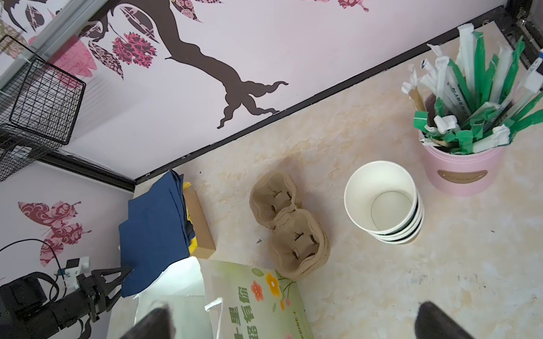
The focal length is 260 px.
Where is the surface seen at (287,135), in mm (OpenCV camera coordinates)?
(41, -83, 664)

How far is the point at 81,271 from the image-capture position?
0.67 metres

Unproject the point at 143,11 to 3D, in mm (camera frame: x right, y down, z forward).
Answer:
(-239, -280, 513)

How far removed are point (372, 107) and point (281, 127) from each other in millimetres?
236

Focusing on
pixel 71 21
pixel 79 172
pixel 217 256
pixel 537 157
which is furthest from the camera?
pixel 79 172

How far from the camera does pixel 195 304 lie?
42.2 centimetres

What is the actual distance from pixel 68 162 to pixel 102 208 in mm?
168

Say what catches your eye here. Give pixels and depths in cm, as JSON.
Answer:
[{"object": "rough pulp cup carrier", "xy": [290, 222], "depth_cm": 50.0}]

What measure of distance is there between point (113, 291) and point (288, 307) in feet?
1.60

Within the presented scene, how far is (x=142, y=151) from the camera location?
0.88 m

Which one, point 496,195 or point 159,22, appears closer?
point 496,195

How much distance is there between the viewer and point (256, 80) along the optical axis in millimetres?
659

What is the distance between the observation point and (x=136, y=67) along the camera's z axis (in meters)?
0.62

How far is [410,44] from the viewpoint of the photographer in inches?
22.48

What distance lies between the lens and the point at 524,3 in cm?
46.0

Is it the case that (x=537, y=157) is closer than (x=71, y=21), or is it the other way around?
(x=537, y=157)

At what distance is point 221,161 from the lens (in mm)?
769

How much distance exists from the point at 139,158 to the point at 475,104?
91.9cm
